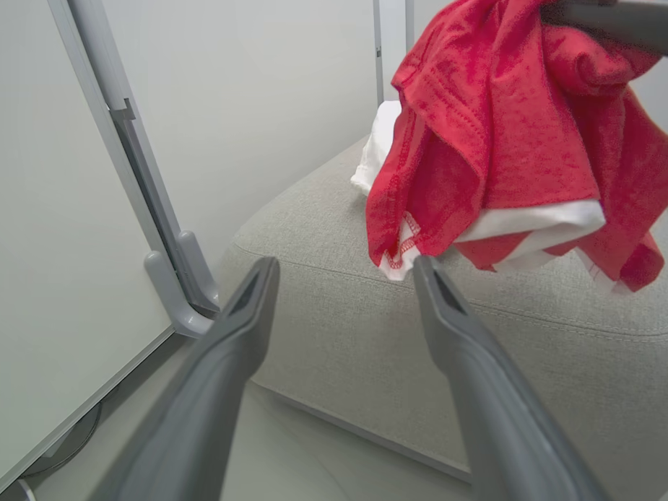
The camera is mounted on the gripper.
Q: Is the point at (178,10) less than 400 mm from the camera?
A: no
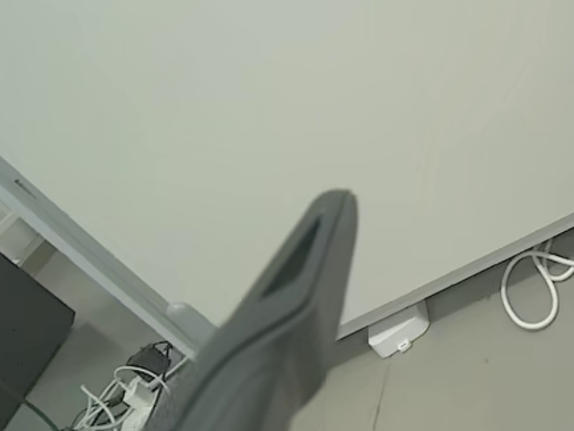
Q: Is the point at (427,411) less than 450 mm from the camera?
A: no
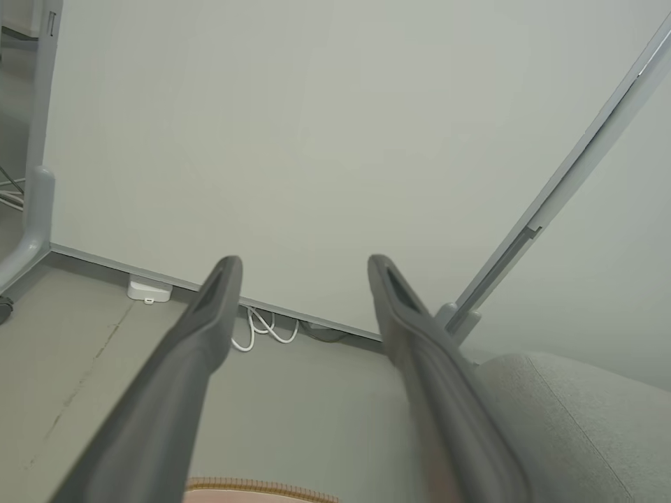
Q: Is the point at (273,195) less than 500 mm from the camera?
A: no
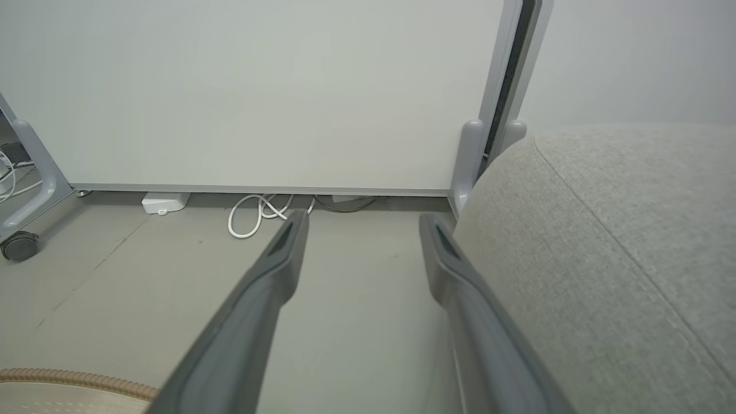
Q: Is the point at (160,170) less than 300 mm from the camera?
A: no
